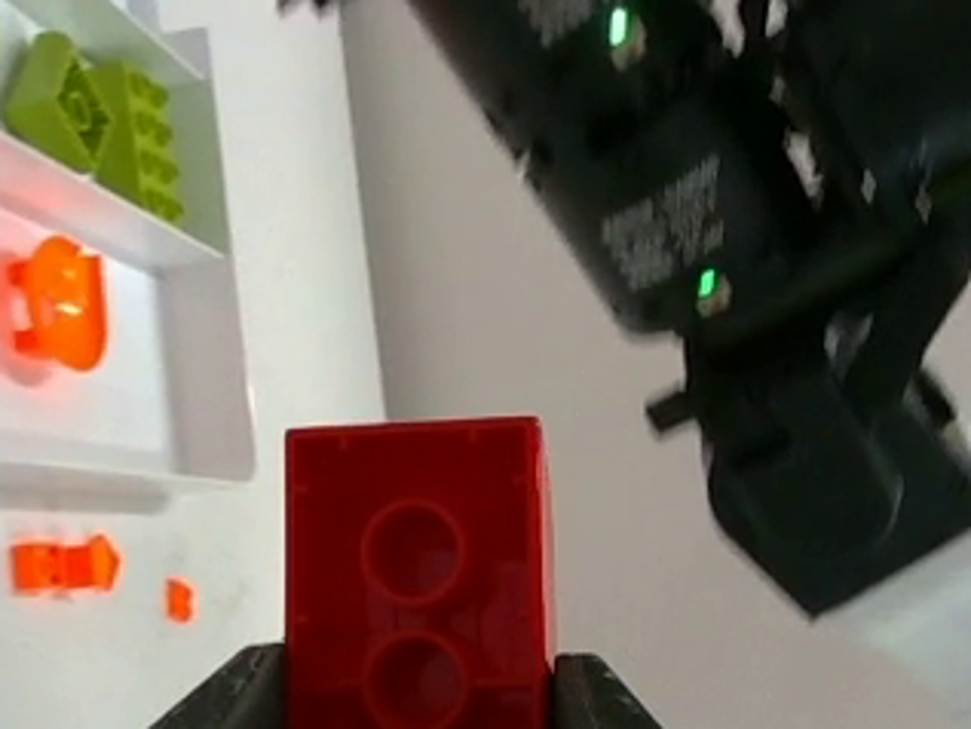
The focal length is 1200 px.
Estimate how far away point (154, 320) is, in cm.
51.6
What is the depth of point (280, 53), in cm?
73.0
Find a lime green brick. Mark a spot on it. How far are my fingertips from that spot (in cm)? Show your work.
Where the fingertips would meet: at (440, 674), depth ≈ 14.9 cm
Lime green brick: at (56, 111), depth ≈ 41.2 cm
Ahead = object depth − fingertip depth = 41.2 − 14.9 = 26.3 cm
Right of the fingertips ≈ -14.3 cm
Down from the fingertips ≈ -16.6 cm
Distance = √(ahead² + right² + down²) = √(26.3² + (-14.3)² + (-16.6)²) = 34.2 cm
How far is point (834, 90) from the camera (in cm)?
25.5
